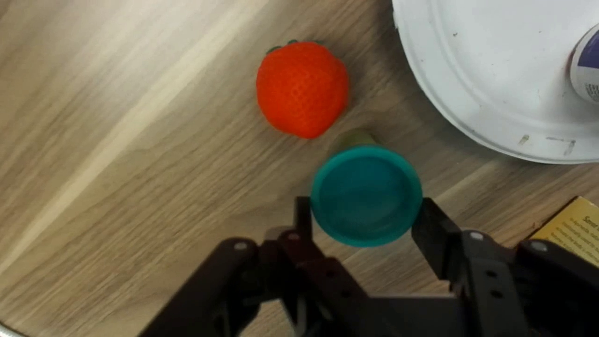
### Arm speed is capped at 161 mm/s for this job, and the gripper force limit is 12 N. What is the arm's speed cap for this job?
161 mm/s

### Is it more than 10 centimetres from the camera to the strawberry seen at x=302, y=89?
yep

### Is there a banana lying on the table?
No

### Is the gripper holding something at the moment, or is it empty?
Holding something

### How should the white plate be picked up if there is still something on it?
Keep it level and lift it slowly so that nothing slides off.

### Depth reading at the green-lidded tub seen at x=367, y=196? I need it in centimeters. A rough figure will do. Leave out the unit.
17

